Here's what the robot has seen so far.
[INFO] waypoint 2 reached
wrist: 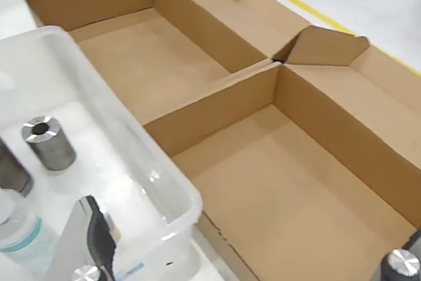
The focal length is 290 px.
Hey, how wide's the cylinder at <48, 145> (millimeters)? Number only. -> 37
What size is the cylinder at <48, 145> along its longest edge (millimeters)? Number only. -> 62
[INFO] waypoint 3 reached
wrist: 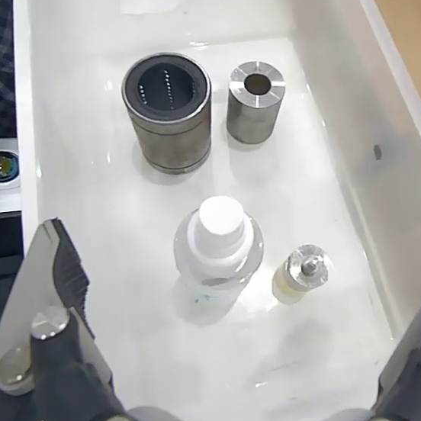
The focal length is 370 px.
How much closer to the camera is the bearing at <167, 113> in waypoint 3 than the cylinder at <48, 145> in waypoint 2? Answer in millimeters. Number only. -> 95
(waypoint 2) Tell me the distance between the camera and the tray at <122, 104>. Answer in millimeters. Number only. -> 266
